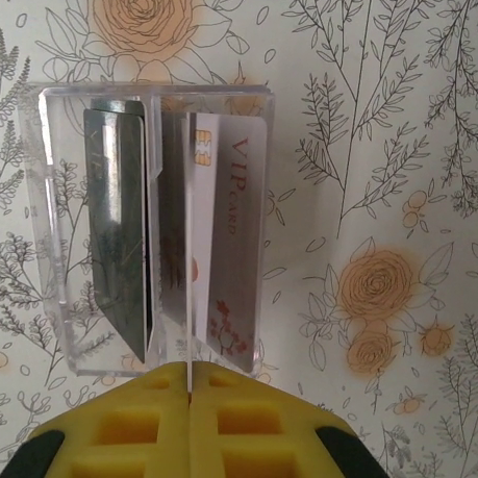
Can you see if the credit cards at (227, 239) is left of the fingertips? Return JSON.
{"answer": false}
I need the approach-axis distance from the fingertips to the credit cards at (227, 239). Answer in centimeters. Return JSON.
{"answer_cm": 4.7}
